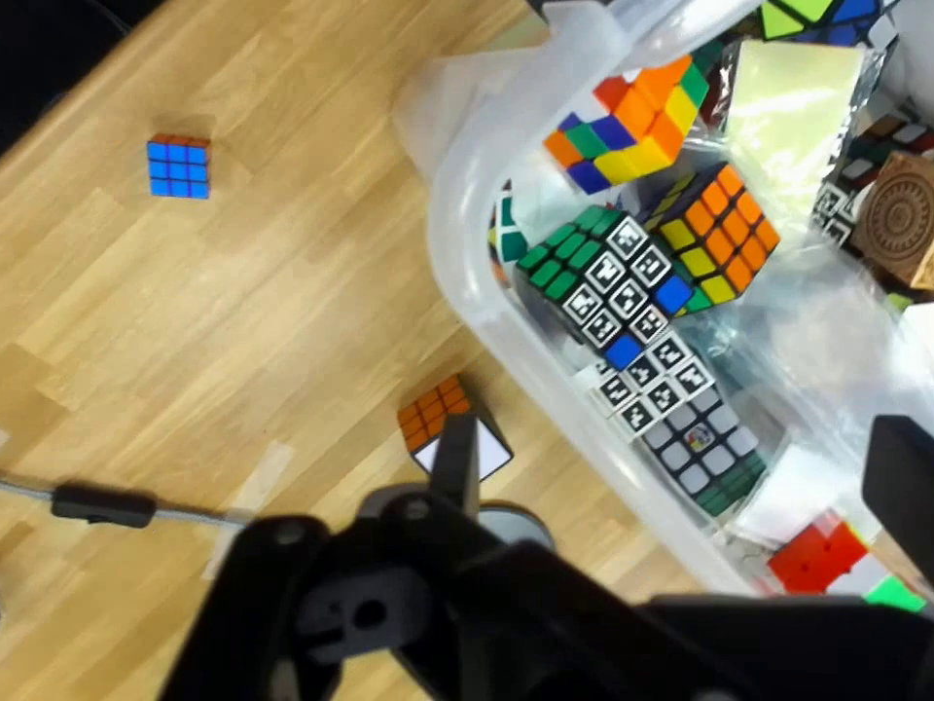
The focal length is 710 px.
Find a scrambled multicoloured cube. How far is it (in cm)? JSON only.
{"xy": [617, 139], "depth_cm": 33.1}
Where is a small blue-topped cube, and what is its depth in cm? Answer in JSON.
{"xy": [176, 152], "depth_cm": 40.6}
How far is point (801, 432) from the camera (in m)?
0.430
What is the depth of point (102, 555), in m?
0.501
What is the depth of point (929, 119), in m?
0.402
